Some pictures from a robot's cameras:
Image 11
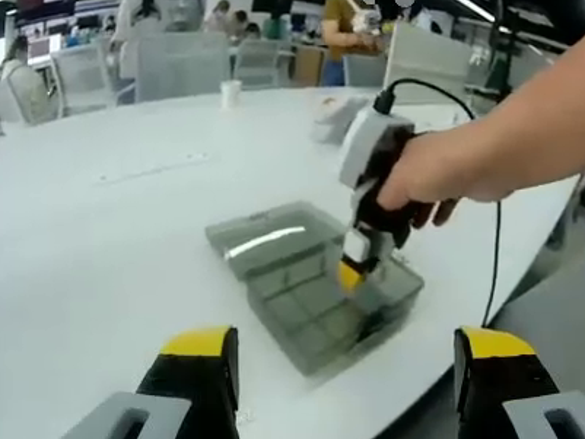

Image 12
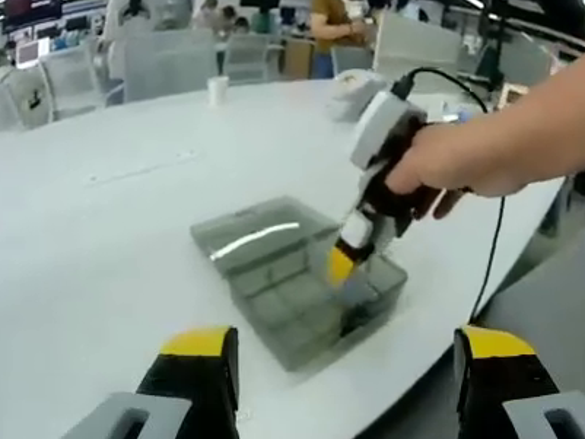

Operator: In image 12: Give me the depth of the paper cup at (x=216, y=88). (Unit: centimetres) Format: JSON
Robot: {"value_cm": 95.5}
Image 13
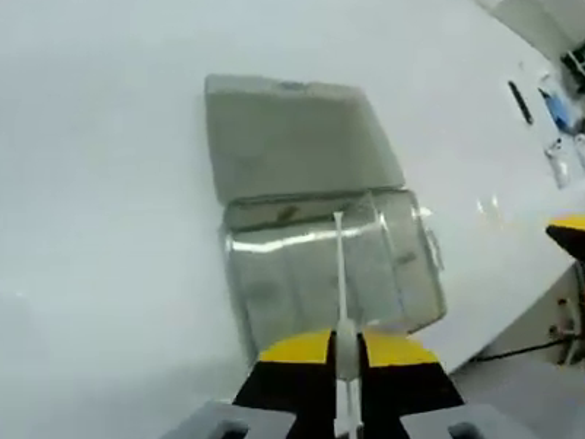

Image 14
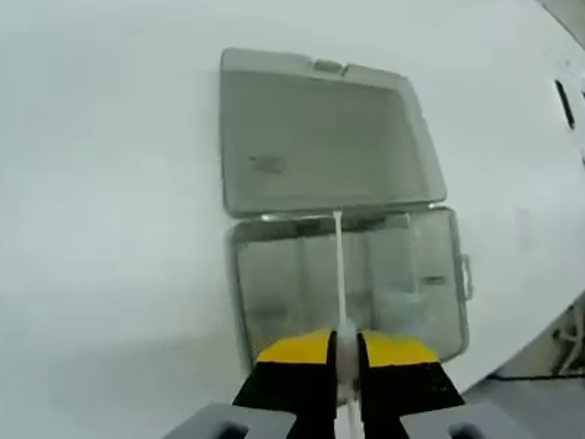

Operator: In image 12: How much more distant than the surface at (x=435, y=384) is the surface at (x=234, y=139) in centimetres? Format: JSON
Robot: {"value_cm": 46.1}
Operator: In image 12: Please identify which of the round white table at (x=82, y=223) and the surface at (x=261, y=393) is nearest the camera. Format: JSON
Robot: {"value": "surface at (x=261, y=393)"}
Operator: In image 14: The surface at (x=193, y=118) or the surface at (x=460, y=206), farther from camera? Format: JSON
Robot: {"value": "surface at (x=460, y=206)"}
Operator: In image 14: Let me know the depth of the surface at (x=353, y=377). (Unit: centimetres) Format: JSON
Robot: {"value_cm": 10.1}
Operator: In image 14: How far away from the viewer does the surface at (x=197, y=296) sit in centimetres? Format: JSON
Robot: {"value_cm": 18.9}
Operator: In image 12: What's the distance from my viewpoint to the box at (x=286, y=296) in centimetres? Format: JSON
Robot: {"value_cm": 34.9}
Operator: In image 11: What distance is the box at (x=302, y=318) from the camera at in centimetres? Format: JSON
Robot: {"value_cm": 32.8}
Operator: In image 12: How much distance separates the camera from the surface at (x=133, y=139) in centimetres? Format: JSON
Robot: {"value_cm": 71.0}
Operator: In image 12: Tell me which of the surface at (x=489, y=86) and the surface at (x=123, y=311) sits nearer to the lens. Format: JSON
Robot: {"value": "surface at (x=123, y=311)"}
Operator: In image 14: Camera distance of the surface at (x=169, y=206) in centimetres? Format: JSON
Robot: {"value_cm": 19.0}
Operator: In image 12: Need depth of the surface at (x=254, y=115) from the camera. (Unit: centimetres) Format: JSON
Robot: {"value_cm": 87.1}
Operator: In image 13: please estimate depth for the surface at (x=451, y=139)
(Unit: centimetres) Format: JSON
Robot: {"value_cm": 37.6}
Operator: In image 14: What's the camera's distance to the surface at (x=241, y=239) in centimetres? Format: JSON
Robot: {"value_cm": 20.2}
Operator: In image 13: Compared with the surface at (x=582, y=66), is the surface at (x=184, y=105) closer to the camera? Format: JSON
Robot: {"value": true}
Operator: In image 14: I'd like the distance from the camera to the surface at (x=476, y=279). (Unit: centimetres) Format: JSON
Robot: {"value_cm": 27.1}
